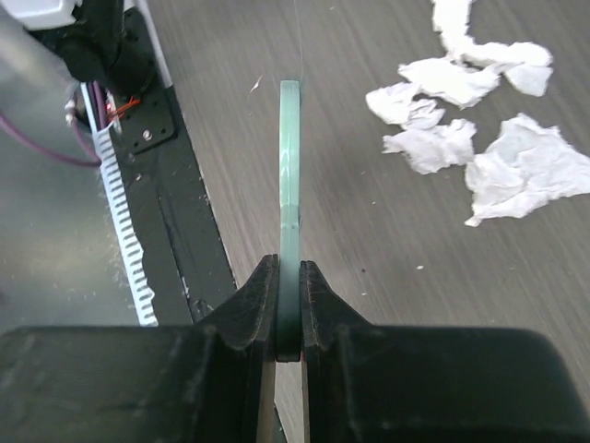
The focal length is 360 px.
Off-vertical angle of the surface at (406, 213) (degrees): 90°
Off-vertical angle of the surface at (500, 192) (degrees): 52°
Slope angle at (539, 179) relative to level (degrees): 12°
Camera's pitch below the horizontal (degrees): 75°
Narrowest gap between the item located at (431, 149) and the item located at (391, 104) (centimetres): 1.1 cm
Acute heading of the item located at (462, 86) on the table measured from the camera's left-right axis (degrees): 25°
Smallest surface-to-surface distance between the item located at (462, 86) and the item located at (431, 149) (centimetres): 1.4 cm
